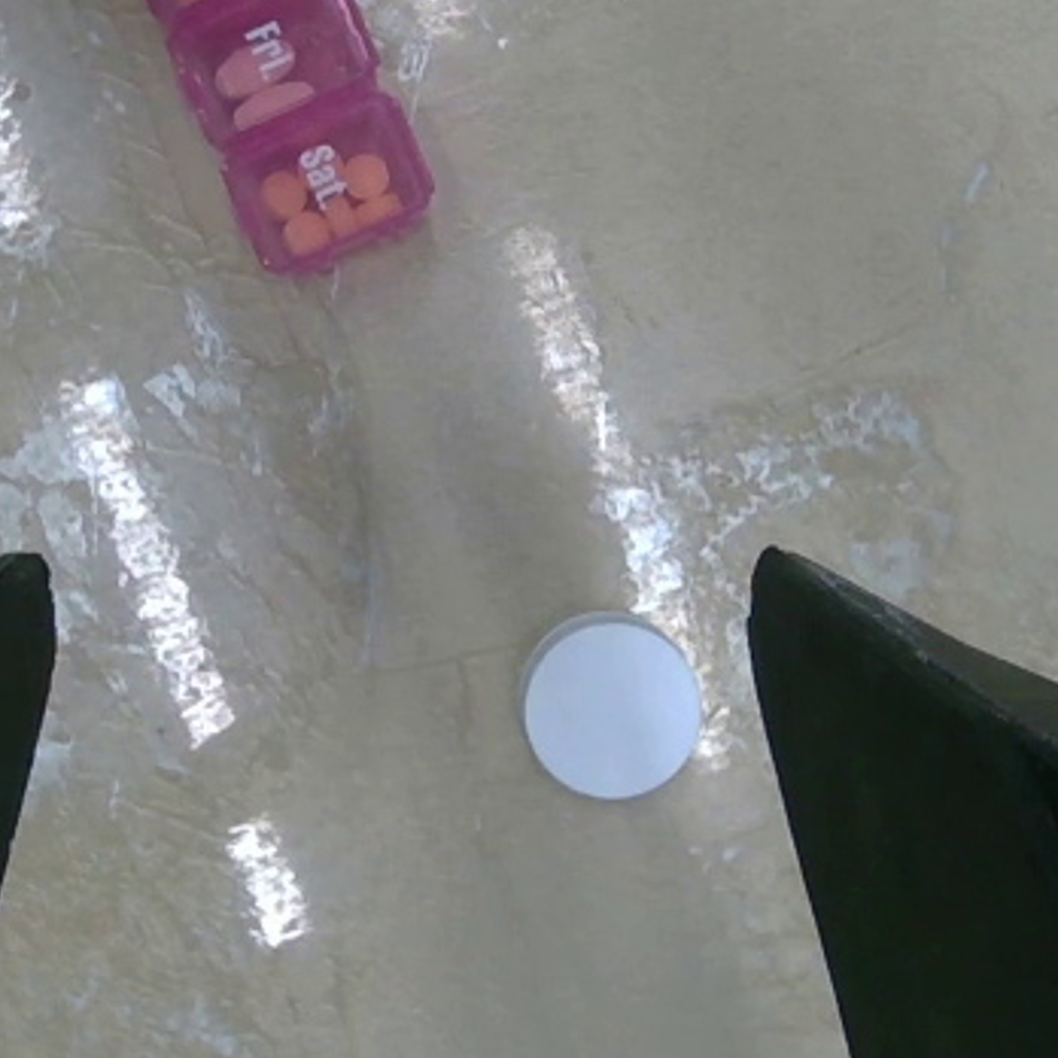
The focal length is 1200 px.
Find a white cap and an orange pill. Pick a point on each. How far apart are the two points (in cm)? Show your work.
White cap: at (612, 703), depth ~ 25.9 cm
Orange pill: at (369, 174), depth ~ 25.0 cm
Offset across the image ~ 12.4 cm
Depth offset = 25.9 - 25.0 = 0.9 cm
Total distance = sqrt(offset across the image**2 + depth offset**2) = sqrt(12.4**2 + 0.9**2) = 12.4 cm
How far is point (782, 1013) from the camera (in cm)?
27.1
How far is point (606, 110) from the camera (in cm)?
26.7
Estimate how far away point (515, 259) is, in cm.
26.8
